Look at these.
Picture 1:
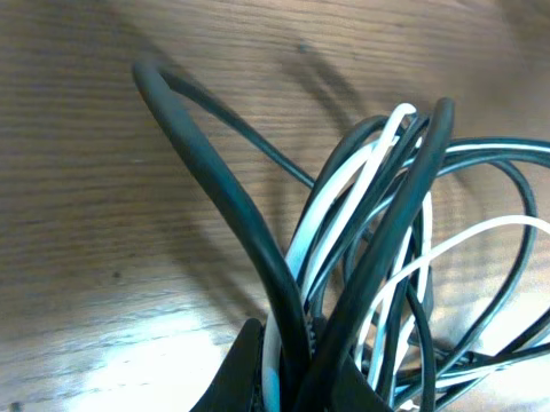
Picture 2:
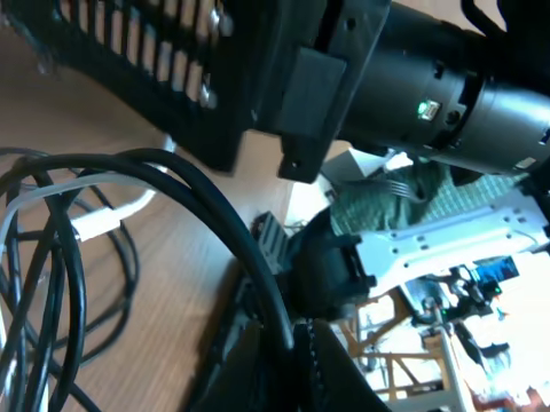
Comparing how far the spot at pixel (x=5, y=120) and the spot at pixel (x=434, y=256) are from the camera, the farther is the spot at pixel (x=434, y=256).
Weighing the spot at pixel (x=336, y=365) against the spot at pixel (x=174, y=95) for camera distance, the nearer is the spot at pixel (x=336, y=365).
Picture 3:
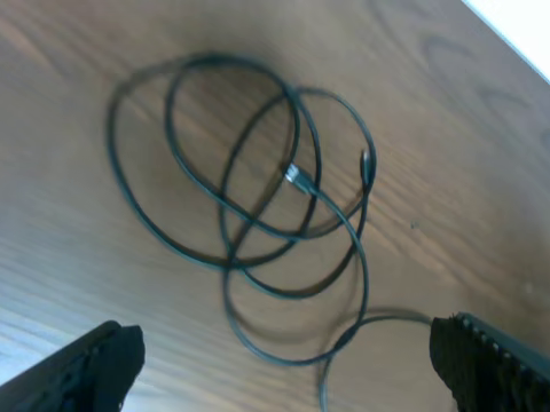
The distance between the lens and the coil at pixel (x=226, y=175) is 0.307 meters.
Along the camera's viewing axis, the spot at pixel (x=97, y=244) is 0.263 meters out.
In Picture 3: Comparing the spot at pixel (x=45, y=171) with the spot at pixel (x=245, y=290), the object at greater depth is the spot at pixel (x=245, y=290).
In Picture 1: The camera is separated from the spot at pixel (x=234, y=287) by 0.153 meters.
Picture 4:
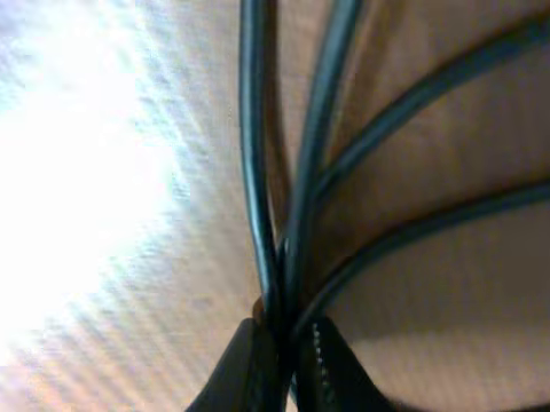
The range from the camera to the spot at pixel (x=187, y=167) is 0.080 meters.
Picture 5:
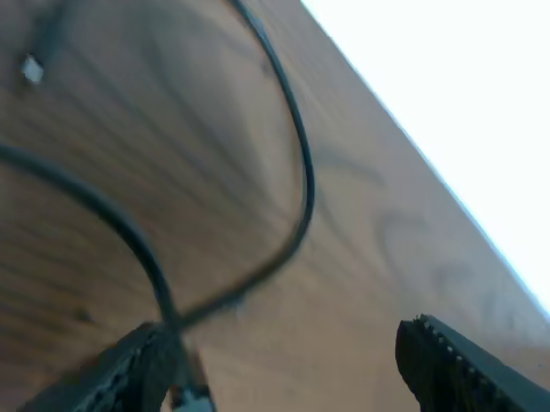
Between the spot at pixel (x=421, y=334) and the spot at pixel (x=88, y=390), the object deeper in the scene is the spot at pixel (x=421, y=334).
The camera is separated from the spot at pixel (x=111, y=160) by 0.141 meters.
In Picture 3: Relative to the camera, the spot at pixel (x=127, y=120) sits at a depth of 0.279 meters.
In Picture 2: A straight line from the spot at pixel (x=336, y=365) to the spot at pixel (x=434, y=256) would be 0.351 meters long.
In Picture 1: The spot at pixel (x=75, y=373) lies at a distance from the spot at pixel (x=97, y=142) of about 0.080 meters.
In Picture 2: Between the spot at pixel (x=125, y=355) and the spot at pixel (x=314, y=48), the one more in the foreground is the spot at pixel (x=314, y=48).
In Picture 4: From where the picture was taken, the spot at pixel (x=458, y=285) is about 0.091 meters away.
